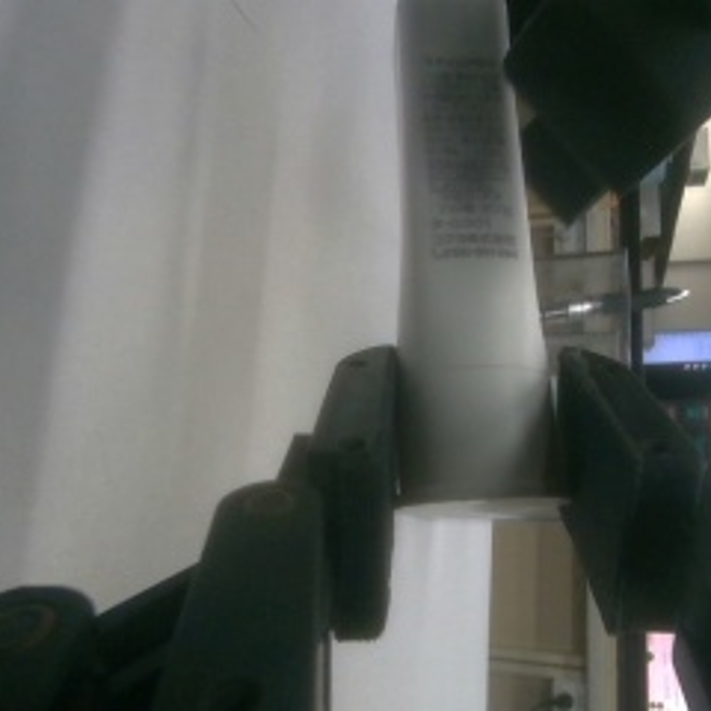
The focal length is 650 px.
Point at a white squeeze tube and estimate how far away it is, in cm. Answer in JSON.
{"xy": [475, 383], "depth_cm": 8.1}
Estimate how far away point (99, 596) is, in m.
0.12
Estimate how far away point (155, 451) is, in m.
0.14
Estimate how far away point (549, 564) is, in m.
1.56
